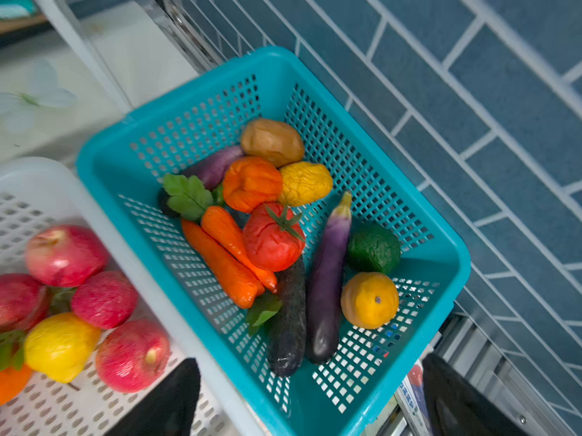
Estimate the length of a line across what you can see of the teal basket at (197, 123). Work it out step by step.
True size: about 35.9 cm
Edge pixels: (167, 93), (402, 381)
Size in the image = sqrt((402 - 167)^2 + (381 - 93)^2) = 372 px
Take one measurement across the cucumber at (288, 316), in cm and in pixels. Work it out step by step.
True size: about 3.6 cm
Edge pixels: (274, 316), (306, 318)
Size in the image = sqrt((306 - 274)^2 + (318 - 316)^2) = 32 px
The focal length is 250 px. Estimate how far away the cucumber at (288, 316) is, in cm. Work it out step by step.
Depth = focal length * true size / size in the image = 250 * 3.6 / 32 = 28.1 cm
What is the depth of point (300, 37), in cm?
28.9
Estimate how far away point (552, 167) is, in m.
0.179
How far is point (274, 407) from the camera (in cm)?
20.4
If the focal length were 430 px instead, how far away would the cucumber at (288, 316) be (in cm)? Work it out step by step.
Depth = focal length * true size / size in the image = 430 * 3.6 / 32 = 48.4 cm
